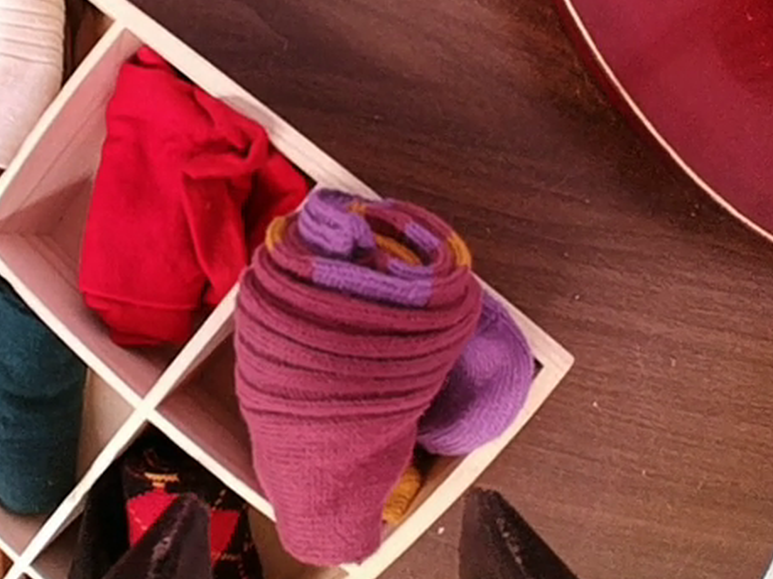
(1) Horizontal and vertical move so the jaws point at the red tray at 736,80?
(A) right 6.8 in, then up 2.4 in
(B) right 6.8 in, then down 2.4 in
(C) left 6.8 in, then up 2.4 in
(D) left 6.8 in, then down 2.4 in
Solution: A
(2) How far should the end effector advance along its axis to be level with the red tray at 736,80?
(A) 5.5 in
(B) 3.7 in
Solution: A
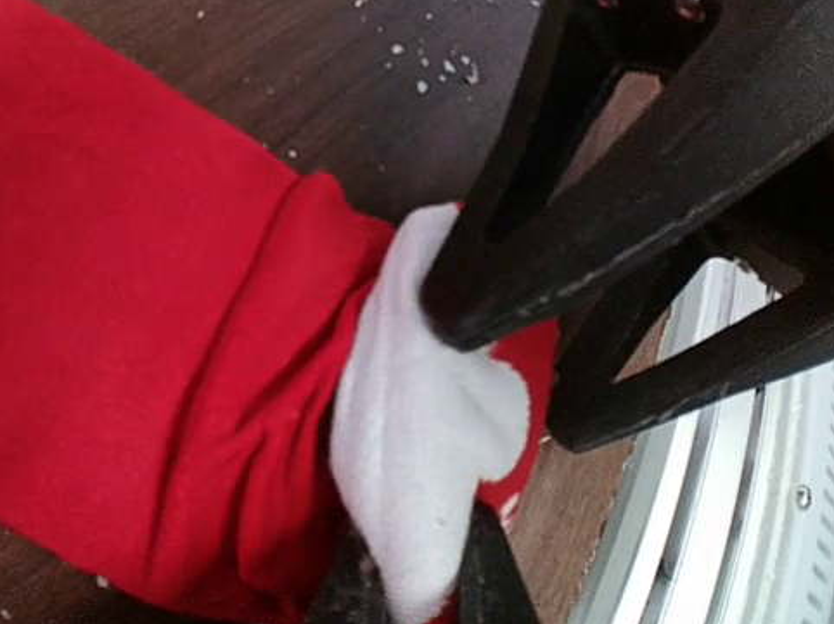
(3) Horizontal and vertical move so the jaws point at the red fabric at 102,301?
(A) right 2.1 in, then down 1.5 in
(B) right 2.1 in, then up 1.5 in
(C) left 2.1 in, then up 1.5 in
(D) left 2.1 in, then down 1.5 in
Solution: C
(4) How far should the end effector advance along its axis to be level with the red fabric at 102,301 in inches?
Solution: 0.5 in.
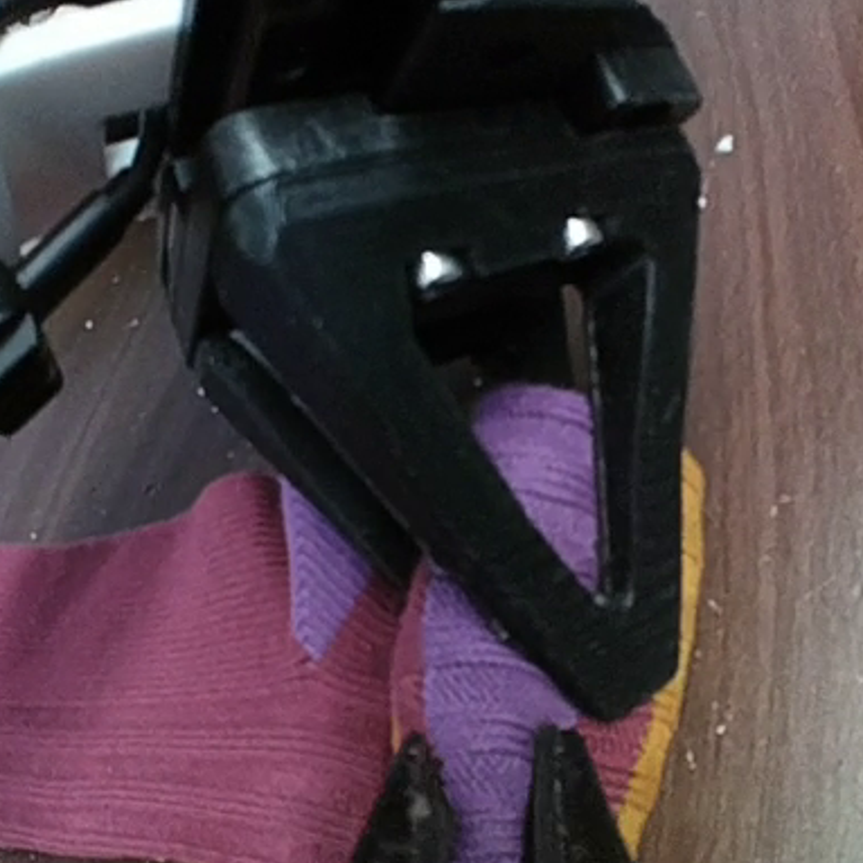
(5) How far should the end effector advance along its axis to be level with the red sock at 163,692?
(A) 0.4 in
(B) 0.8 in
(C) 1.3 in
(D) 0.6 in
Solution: C
